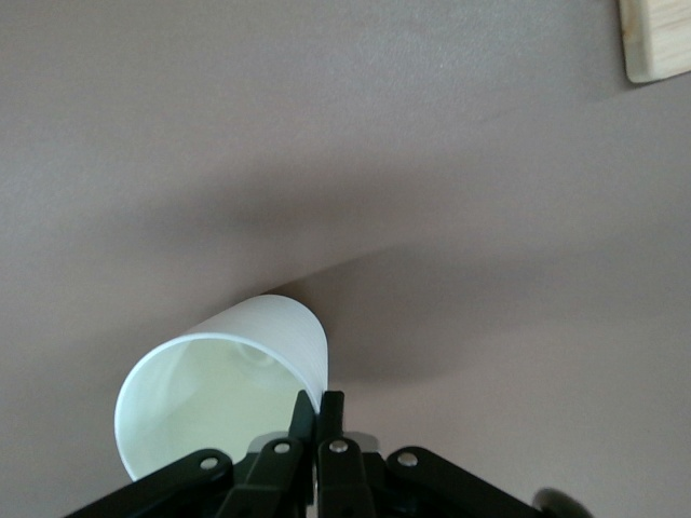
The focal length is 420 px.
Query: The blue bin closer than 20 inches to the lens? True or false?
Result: not in view
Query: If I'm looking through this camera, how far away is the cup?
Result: 7.8 inches
